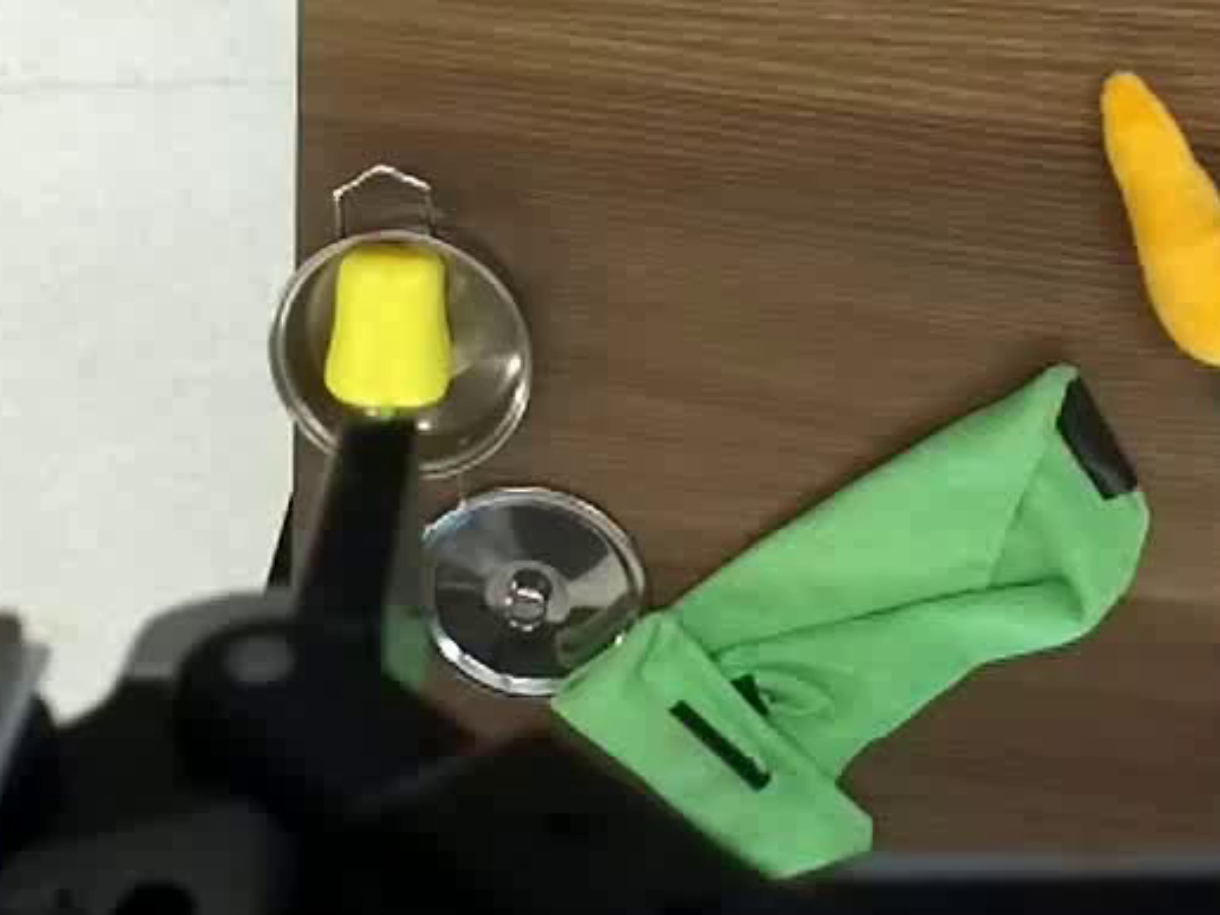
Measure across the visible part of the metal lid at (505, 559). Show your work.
Physical span ≈ 8.5 cm
Edge pixels: (459, 505), (590, 661)
Apparent span = √((590 − 459)² + (661 − 505)²) = 204 px
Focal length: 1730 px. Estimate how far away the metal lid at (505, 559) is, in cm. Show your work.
Distance = focal length × physical span ÷ apparent span = 1730 × 8.5 ÷ 204 = 72.1 cm
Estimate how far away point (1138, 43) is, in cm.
59.7
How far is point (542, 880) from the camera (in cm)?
8.6
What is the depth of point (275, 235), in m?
1.583
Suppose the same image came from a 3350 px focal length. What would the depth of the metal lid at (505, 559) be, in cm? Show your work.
Distance = focal length × physical span ÷ apparent span = 3350 × 8.5 ÷ 204 = 139.6 cm
